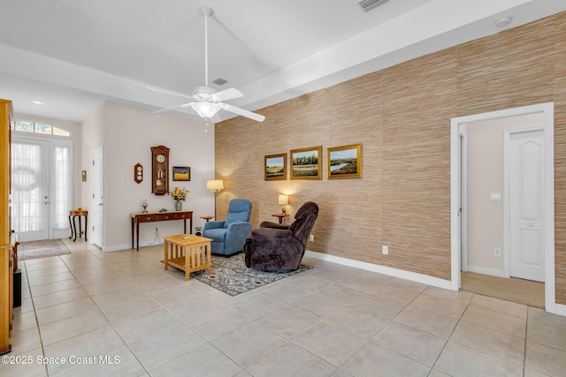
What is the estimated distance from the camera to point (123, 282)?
3654mm

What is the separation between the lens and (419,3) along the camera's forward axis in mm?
3188

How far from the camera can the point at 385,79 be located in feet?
13.2

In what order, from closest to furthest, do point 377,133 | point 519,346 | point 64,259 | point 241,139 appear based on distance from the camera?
point 519,346, point 377,133, point 64,259, point 241,139

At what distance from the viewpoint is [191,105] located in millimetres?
3373

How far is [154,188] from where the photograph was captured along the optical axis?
611 centimetres

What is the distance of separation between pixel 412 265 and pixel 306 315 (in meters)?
1.91

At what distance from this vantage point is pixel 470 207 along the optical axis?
4.19m

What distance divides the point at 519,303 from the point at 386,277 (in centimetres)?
145

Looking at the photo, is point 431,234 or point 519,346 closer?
point 519,346

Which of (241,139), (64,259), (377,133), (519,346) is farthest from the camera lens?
(241,139)

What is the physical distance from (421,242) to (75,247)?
6.88 meters

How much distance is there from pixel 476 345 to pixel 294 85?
4.27m

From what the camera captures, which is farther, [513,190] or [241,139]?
[241,139]

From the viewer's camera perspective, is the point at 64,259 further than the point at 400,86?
Yes

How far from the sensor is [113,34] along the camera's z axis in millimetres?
3734

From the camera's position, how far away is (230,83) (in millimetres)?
5488

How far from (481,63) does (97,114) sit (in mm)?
7065

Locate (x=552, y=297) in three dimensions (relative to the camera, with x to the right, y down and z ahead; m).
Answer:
(2.80, 1.14, 2.75)

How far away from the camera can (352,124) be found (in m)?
4.42

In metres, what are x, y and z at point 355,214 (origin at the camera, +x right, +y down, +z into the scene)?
(1.19, 0.42, 4.38)

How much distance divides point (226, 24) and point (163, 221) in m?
4.41

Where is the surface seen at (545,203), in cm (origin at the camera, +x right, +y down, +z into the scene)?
(283, 16, 285)
